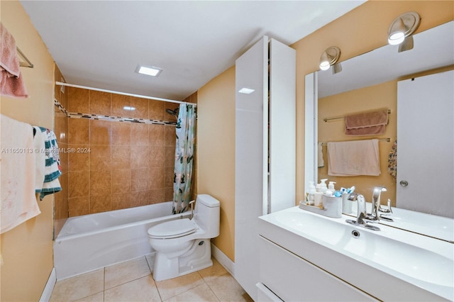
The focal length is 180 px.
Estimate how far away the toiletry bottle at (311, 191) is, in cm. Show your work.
Opposite edges: (312, 181), (309, 204)
Real span ≈ 17.8 cm
Apparent span = √((312 - 309)² + (204 - 181)²) = 23 px
Depth = focal length × real span / apparent span = 180 × 17.8 / 23 = 139.3 cm
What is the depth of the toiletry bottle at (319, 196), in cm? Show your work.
Opposite edges: (319, 183), (317, 207)
Real span ≈ 17.4 cm
Apparent span = √((319 - 317)² + (207 - 183)²) = 24 px
Depth = focal length × real span / apparent span = 180 × 17.4 / 24 = 130.5 cm
